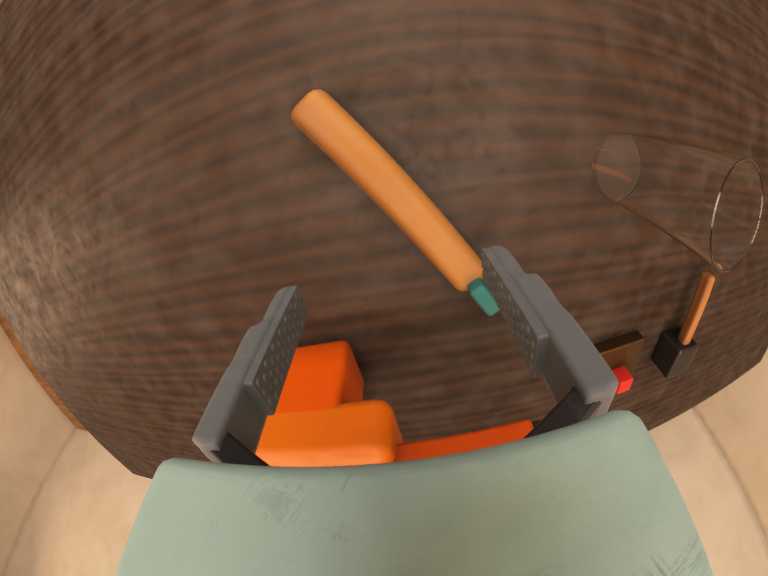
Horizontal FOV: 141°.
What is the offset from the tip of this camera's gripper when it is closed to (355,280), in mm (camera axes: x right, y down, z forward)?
(-30, -5, 163)

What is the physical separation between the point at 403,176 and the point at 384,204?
0.027m

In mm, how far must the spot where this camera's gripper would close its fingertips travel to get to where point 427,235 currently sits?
128

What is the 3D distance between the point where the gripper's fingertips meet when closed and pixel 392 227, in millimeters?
146

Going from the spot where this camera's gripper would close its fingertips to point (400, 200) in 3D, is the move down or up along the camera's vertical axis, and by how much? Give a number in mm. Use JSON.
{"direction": "up", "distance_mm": 66}

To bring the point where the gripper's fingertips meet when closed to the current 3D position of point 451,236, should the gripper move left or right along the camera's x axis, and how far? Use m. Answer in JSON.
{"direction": "right", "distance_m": 0.053}

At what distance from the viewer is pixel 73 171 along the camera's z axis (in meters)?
0.224

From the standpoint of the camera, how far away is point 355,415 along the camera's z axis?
9.31 inches

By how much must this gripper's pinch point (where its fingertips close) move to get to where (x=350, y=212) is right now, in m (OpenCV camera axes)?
(-0.032, -0.063, 0.130)

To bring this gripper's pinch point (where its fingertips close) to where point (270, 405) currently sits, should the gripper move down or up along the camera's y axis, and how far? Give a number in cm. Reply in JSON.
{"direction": "down", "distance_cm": 4.0}

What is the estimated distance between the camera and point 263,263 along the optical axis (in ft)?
0.949

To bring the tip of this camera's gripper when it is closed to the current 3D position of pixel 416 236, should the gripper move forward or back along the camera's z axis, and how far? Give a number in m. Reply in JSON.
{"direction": "forward", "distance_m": 0.118}

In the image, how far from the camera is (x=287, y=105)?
21.7 centimetres

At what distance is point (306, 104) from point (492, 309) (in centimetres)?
23.0

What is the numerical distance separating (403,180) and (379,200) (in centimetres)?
2.5

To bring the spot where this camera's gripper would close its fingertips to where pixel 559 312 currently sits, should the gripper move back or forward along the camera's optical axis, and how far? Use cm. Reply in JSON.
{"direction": "back", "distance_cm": 5.6}

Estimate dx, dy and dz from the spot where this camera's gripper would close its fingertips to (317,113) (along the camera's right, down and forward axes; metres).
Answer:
(-0.052, -0.127, 0.068)

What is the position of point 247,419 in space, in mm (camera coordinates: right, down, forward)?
(-41, 39, 81)

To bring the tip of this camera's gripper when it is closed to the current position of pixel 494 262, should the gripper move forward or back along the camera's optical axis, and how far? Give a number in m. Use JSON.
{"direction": "back", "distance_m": 0.022}

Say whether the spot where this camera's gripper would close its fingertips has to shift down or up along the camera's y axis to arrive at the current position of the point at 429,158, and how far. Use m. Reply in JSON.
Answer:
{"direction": "up", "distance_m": 0.104}
